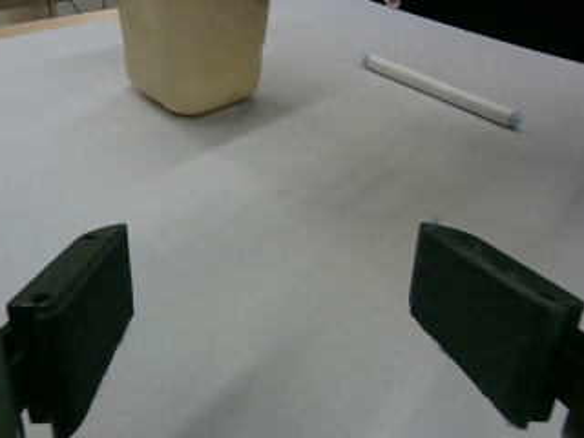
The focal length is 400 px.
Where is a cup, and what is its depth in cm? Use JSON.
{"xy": [192, 50], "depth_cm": 24.2}
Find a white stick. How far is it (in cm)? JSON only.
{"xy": [442, 88], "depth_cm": 34.0}
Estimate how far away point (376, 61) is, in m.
0.37
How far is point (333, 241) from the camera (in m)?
0.21
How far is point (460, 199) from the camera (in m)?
0.24
